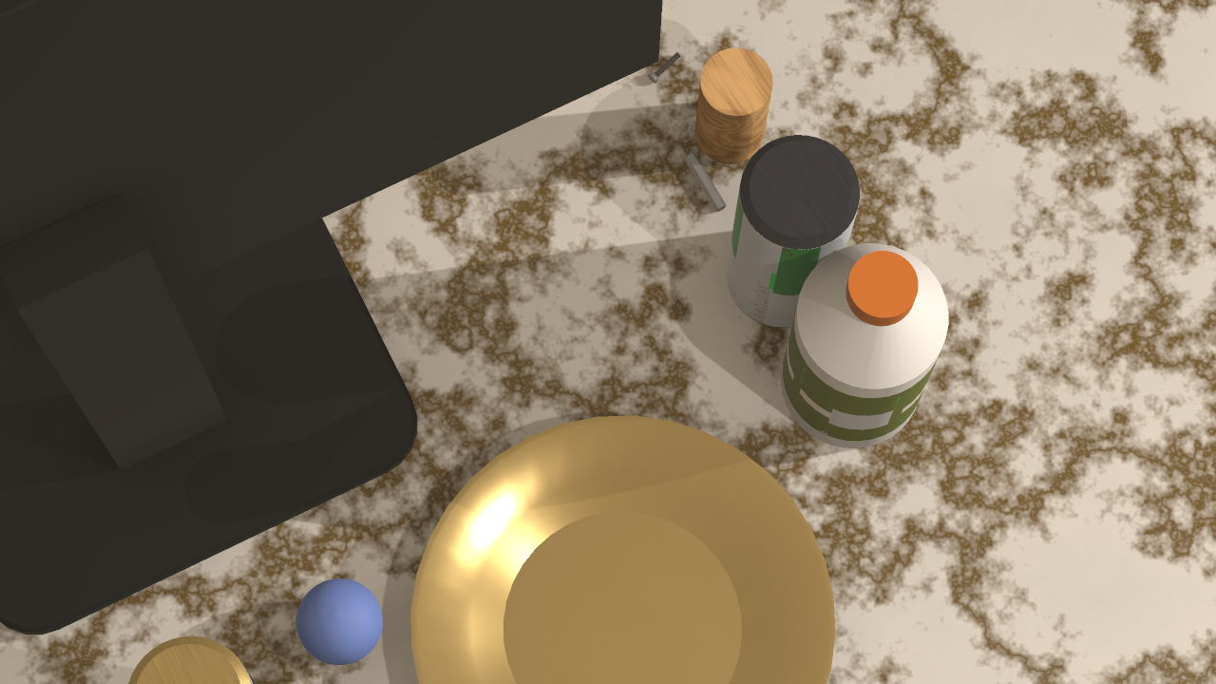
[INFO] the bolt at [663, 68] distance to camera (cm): 147
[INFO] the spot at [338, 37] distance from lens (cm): 112
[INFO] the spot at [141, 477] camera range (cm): 141
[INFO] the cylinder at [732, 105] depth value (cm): 140
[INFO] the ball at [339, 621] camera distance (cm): 136
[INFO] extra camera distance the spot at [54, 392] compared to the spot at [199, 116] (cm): 29
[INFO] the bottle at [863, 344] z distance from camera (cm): 130
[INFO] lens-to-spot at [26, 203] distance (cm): 113
